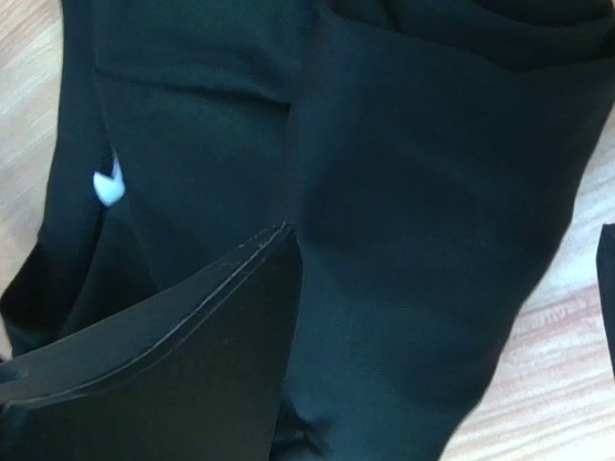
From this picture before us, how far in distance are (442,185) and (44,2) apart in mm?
159

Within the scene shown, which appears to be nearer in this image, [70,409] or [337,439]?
[70,409]

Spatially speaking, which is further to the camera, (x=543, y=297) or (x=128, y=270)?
(x=128, y=270)

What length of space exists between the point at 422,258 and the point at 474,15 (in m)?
0.063

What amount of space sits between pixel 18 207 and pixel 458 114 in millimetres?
205

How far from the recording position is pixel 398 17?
0.545 feet

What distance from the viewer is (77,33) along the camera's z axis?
0.247m

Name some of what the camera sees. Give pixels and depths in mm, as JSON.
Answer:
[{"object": "shirt", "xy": [459, 102], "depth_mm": 164}]

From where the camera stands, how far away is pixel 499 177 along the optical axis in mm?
172

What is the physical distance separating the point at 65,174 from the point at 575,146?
0.185m

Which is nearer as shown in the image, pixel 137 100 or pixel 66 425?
pixel 66 425

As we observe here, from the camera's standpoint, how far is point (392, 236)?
18.4cm

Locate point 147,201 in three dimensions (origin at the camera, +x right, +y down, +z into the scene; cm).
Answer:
(-5.2, -1.1, 25.6)

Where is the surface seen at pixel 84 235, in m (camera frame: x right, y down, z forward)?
(-0.079, 0.001, 0.283)

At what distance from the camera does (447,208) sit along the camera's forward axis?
0.177m

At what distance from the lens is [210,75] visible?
0.226 m

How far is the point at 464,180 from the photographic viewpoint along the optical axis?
173mm

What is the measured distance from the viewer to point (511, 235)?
0.586ft
